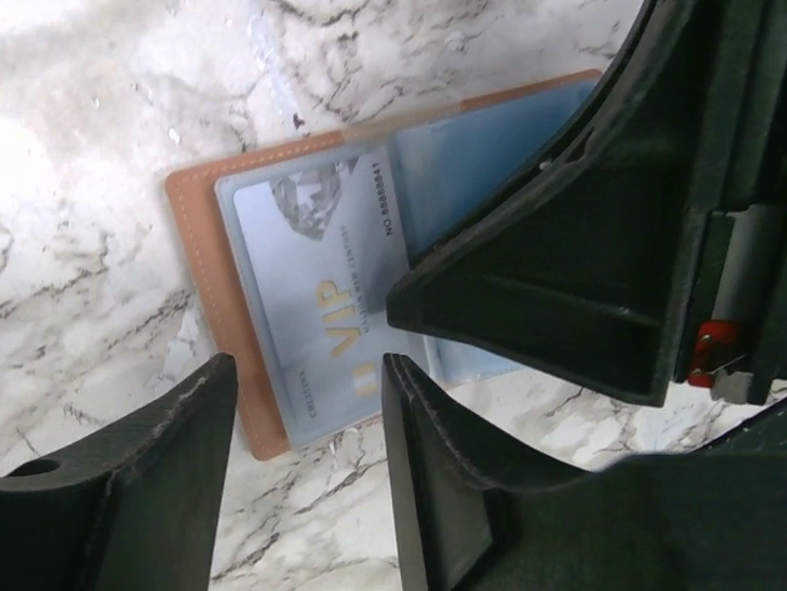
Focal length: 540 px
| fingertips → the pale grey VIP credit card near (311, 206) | 0.05 meters |
